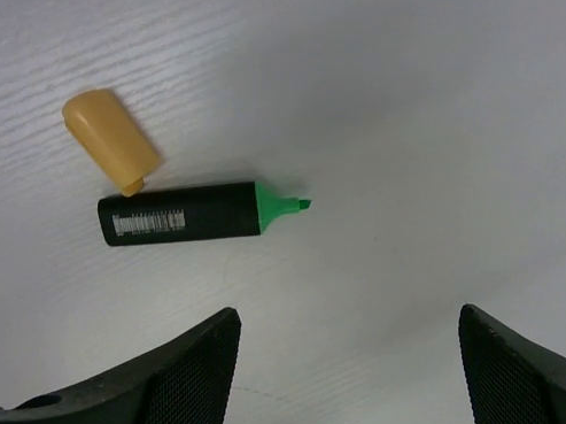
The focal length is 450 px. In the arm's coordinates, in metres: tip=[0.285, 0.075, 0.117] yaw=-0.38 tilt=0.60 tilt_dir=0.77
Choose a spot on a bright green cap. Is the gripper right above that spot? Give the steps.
Bright green cap: pixel (271, 206)
Where the gripper would land: (295, 229)
Gap right in the image: about -0.013 m
Gap up in the image: about 0.016 m
Image right, in the arm's axes = (cos(yaw), sin(yaw)) = (cos(-0.38), sin(-0.38)) = (0.929, -0.371)
Image up, in the arm's axes = (-sin(yaw), cos(yaw)) = (0.371, 0.929)
Move = gap right * image right + gap up * image up = -0.013 * (0.929, -0.371) + 0.016 * (0.371, 0.929) = (-0.006, 0.020) m
Goal = tip + move = (0.285, 0.075) + (-0.006, 0.020) = (0.279, 0.095) m
Distance to move = sqrt((-0.006)^2 + 0.020^2) = 0.021 m
Lined up (within 0.02 m)? 0.021 >= 0.02, so no
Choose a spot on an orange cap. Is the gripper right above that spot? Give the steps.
Orange cap: pixel (98, 120)
Where the gripper would land: (295, 229)
Gap right in the image: about -0.083 m
Gap up in the image: about 0.060 m
Image right, in the arm's axes = (cos(yaw), sin(yaw)) = (cos(-0.38), sin(-0.38)) = (0.929, -0.371)
Image up, in the arm's axes = (-sin(yaw), cos(yaw)) = (0.371, 0.929)
Move = gap right * image right + gap up * image up = -0.083 * (0.929, -0.371) + 0.060 * (0.371, 0.929) = (-0.055, 0.087) m
Goal = tip + move = (0.285, 0.075) + (-0.055, 0.087) = (0.230, 0.162) m
Distance to move = sqrt((-0.055)^2 + 0.087^2) = 0.103 m
Lined up (within 0.02 m)? 0.103 >= 0.02, so no
